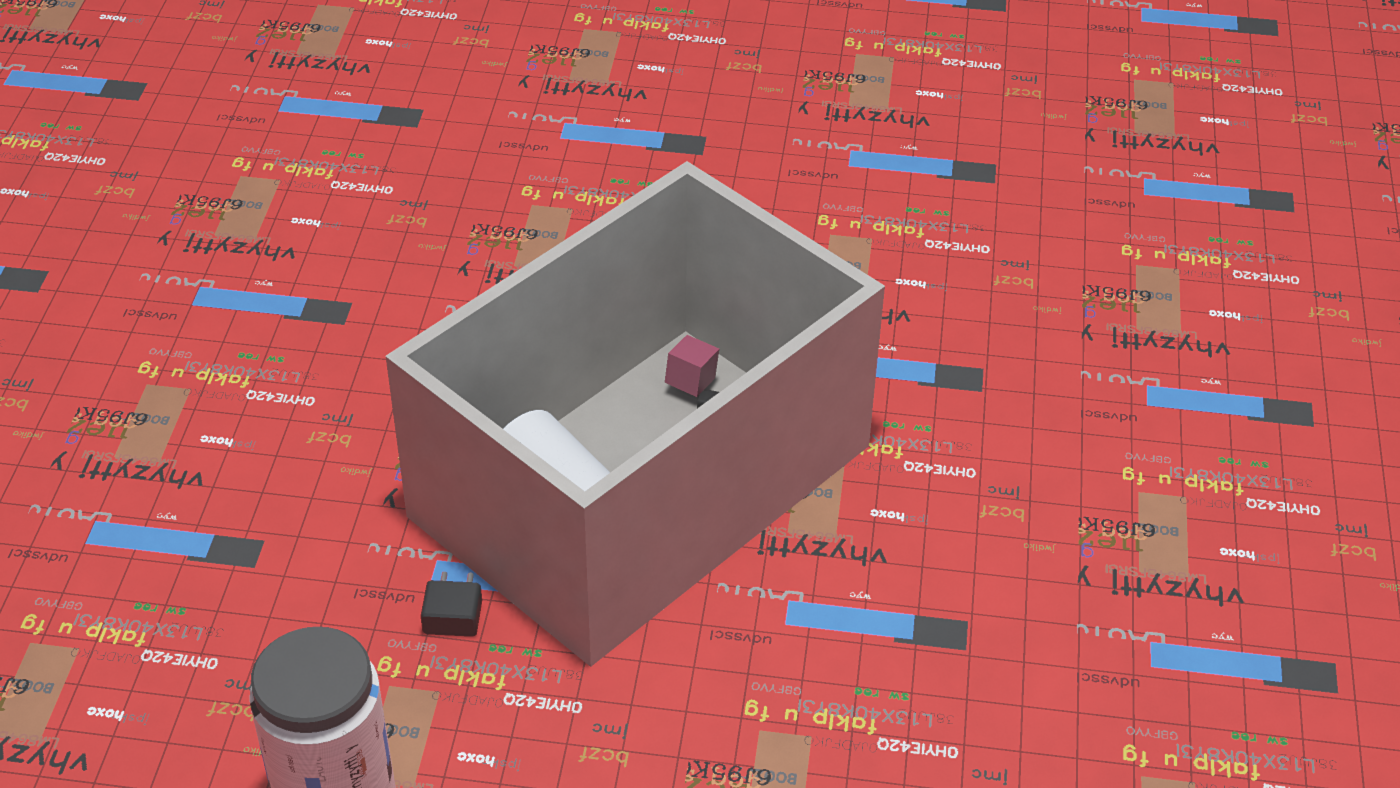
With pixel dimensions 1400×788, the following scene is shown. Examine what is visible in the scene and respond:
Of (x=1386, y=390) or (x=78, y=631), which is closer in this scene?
(x=78, y=631)

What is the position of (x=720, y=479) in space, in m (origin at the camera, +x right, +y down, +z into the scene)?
(0.014, 0.060, 1.496)

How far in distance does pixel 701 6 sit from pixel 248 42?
1.425ft

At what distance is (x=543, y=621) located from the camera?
59.65 inches

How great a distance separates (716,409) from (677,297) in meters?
0.27

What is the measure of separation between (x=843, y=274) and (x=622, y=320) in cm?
20.3

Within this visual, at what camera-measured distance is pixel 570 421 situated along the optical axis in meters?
1.66

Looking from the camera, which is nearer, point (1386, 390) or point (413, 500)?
point (413, 500)

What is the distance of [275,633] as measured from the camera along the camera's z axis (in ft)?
4.97

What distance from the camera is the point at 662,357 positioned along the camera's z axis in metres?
1.71

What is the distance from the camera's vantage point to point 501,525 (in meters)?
1.48

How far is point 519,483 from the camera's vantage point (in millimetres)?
1426

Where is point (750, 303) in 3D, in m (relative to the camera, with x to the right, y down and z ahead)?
(0.039, -0.070, 1.645)

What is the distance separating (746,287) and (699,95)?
1.235 feet

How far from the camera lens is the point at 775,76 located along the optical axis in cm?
198.0

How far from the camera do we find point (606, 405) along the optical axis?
1674mm

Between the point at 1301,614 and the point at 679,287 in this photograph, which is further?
the point at 679,287
